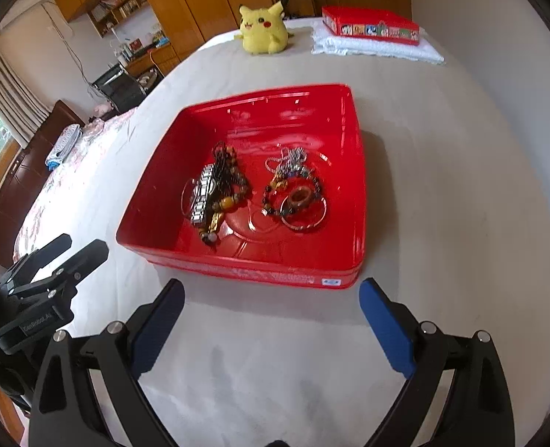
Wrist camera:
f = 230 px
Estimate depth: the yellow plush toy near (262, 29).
It's about 407 mm away.
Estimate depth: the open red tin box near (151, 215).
It's about 258 mm away.
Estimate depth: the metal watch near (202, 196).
It's about 269 mm away.
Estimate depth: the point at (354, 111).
It's about 208 mm away.
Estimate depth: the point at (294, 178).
It's about 264 mm away.
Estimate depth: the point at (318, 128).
It's about 296 mm away.
